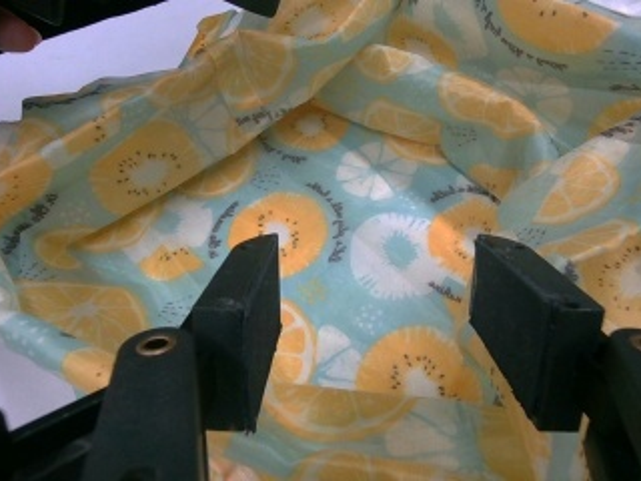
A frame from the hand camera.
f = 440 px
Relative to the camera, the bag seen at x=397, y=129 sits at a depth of 23 centimetres.
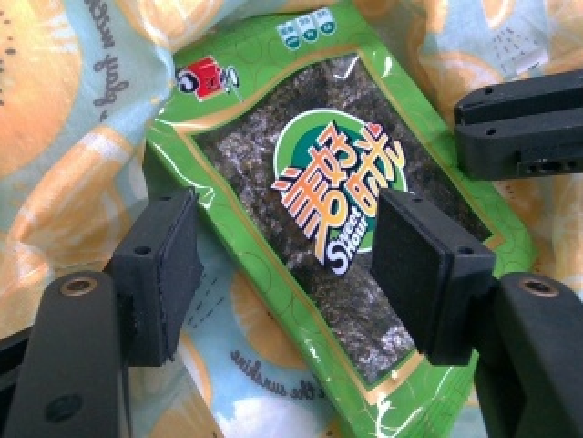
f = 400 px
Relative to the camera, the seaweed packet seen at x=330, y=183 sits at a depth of 13 centimetres.
